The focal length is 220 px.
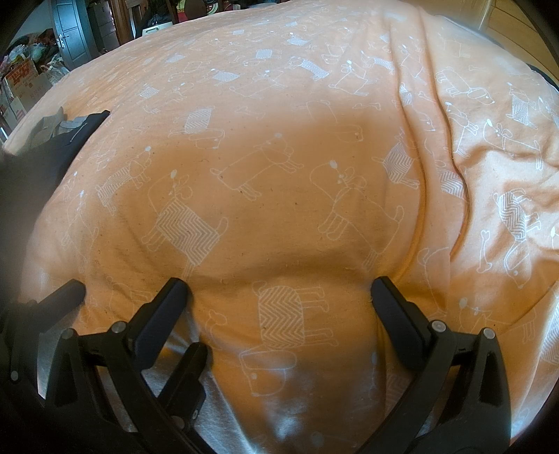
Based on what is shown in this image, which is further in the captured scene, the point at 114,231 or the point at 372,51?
the point at 372,51

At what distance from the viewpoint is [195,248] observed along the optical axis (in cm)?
11.6

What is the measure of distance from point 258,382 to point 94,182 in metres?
0.21

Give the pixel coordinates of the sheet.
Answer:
(279, 156)

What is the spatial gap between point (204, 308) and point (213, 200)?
0.07 meters

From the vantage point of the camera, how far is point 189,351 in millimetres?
83

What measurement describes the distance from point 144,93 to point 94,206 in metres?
0.20

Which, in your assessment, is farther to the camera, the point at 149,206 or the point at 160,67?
the point at 160,67

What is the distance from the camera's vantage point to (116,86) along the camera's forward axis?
0.904ft

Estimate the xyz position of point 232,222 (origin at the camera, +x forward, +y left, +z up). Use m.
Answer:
(0.122, 0.026, 0.000)

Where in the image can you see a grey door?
[70,31]

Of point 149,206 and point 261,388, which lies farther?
point 149,206

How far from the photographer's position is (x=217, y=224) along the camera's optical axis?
12.2 cm

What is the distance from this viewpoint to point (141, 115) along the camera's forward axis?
190mm

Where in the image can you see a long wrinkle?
[467, 200]

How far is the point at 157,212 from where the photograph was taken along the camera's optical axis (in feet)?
0.42

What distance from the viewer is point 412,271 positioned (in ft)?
0.32

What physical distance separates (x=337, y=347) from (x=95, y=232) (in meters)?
0.18

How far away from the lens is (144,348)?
0.05 m

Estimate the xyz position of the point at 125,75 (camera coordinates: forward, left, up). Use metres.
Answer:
(0.301, 0.337, 0.328)
